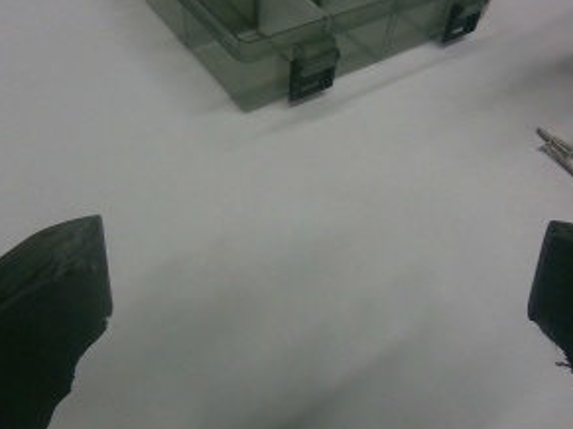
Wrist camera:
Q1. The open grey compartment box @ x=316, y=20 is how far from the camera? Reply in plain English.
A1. It's roughly 8.1 inches from the lens.

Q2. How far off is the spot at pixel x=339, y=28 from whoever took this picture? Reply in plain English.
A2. I'd say 8.6 inches.

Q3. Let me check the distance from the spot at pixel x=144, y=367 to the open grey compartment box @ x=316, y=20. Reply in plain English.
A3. My estimate is 6.7 inches.

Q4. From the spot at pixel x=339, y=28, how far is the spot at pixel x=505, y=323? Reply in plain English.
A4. Best guess: 6.3 inches.

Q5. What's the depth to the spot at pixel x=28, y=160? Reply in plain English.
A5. It's 7.9 inches away.

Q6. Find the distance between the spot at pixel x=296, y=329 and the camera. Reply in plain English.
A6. Roughly 6.5 inches from the viewpoint.

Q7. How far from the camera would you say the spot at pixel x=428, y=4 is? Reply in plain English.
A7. 9.7 inches from the camera.

